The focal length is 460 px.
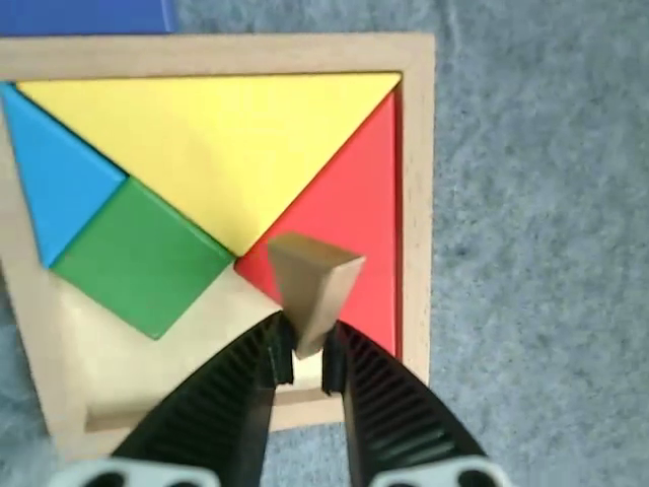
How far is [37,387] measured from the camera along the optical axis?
0.430ft

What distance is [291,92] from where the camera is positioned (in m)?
0.12

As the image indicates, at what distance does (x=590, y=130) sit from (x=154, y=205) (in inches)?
5.44

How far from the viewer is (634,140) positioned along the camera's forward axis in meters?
0.16

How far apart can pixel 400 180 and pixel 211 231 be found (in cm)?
5.7

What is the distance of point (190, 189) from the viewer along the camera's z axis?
0.398 feet

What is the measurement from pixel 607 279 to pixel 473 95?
0.291 ft

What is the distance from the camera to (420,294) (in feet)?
0.49

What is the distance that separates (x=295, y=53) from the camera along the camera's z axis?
0.12 meters

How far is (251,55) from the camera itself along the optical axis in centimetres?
11.7

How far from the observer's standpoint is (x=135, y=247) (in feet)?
0.40

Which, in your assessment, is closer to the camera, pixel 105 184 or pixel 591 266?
pixel 105 184

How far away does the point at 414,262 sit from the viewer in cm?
14.5

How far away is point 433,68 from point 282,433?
12.9 centimetres

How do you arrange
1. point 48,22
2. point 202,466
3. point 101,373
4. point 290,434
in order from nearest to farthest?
1. point 202,466
2. point 48,22
3. point 101,373
4. point 290,434

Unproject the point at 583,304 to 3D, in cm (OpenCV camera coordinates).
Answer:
(9.2, 2.3, 17.2)

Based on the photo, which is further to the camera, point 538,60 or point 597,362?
point 597,362

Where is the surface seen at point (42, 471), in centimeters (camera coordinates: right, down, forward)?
(-9.5, 7.3, 14.6)

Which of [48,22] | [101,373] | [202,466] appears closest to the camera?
[202,466]

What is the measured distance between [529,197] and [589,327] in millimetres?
61

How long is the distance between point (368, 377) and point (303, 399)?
0.06 metres

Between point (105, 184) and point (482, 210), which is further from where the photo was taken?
point (482, 210)

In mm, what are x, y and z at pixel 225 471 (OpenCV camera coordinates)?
(-18, 37, 75)
